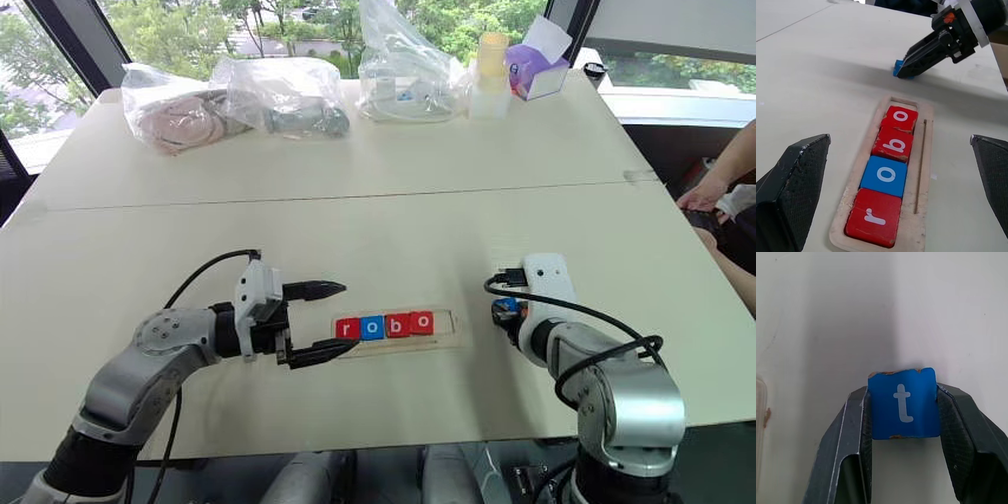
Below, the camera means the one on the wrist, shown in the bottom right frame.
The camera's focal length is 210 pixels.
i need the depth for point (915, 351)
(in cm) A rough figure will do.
11 cm
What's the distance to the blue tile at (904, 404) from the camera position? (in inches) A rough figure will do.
4 in
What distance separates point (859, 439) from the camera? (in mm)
63 mm
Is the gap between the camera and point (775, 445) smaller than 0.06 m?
No
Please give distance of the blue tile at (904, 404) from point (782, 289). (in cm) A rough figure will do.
10 cm
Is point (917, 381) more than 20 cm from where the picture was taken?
No
